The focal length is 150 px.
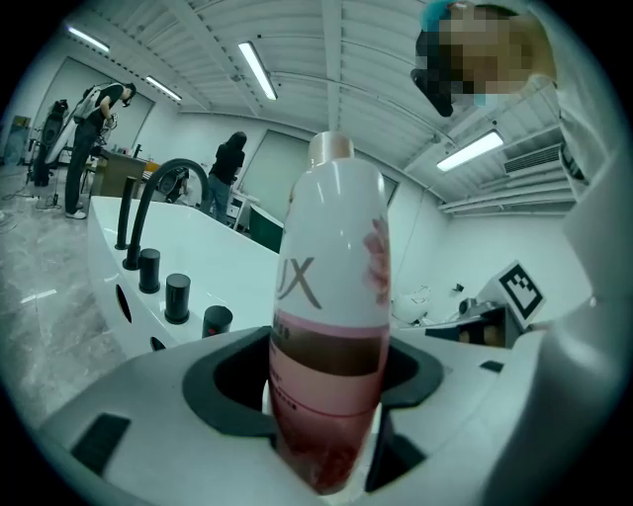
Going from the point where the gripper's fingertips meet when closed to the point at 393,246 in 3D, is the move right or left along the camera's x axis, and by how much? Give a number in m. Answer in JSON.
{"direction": "right", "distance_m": 1.786}

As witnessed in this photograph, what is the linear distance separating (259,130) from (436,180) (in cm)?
441.8

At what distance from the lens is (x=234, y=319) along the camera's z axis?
32.12 inches

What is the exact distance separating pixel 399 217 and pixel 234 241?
338.3 centimetres

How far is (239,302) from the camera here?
2.890 ft

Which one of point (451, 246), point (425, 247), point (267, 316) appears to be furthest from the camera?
point (425, 247)

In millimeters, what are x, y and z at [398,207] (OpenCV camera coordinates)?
(1890, -1056, 3097)

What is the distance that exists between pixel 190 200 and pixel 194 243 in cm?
357.9

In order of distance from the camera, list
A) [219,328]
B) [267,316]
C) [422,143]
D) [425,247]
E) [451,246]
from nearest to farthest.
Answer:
[219,328], [267,316], [422,143], [451,246], [425,247]

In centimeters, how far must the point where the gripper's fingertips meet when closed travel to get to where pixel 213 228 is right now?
111.1

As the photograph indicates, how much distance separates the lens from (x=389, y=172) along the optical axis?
3.008 meters

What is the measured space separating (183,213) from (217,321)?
1.117m

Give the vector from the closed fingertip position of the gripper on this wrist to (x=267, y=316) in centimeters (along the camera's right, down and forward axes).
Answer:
(-31.0, 34.9, 76.4)

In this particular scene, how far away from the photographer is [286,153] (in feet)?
10.561

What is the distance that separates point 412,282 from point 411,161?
2697mm

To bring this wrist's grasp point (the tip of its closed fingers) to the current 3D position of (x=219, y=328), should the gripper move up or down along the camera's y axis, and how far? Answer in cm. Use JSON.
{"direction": "down", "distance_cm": 5.2}

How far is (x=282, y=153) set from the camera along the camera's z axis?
322.8cm

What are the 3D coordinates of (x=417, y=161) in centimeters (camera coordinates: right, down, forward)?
(188.8, -169.4, 219.2)

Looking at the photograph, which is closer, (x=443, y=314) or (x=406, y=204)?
(x=443, y=314)

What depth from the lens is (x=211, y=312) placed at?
18.6 centimetres

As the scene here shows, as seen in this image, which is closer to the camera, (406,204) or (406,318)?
(406,318)

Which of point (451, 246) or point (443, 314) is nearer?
point (443, 314)

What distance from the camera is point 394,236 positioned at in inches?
126.04

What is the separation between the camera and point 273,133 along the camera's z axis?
3176mm

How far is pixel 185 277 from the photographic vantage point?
0.219m

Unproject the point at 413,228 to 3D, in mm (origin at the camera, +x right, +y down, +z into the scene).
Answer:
(2301, -568, 3114)

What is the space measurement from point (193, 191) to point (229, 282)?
3.899 metres
